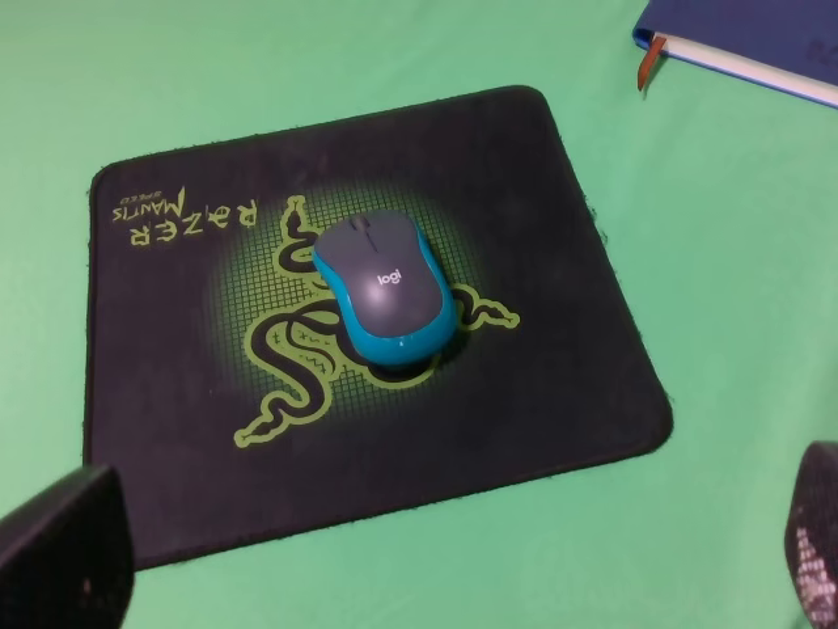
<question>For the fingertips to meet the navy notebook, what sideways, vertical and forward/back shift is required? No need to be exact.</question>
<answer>20 cm to the right, then 4 cm up, then 38 cm forward</answer>
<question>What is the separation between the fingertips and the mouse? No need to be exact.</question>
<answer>26 cm</answer>
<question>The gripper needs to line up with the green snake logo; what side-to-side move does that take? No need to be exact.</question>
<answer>7 cm to the left</answer>
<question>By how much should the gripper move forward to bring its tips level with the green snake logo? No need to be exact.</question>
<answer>25 cm</answer>
